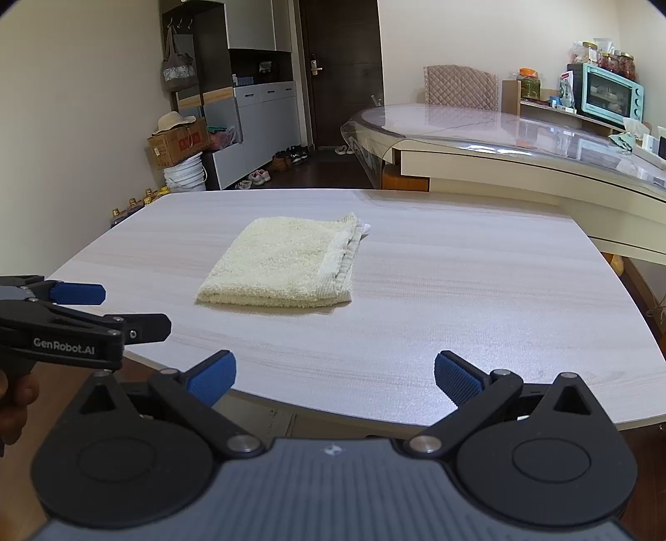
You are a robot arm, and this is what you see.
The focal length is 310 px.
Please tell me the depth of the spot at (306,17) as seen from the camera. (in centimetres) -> In this image, the depth of the spot at (306,17) is roughly 251.6 centimeters.
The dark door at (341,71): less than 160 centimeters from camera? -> nope
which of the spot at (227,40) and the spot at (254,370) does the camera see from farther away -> Comparing the spot at (227,40) with the spot at (254,370), the object at greater depth is the spot at (227,40).
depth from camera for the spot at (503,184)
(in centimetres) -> The spot at (503,184) appears at a camera distance of 41.0 centimeters.
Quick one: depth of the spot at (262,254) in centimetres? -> In camera coordinates, the spot at (262,254) has a depth of 29.8 centimeters.
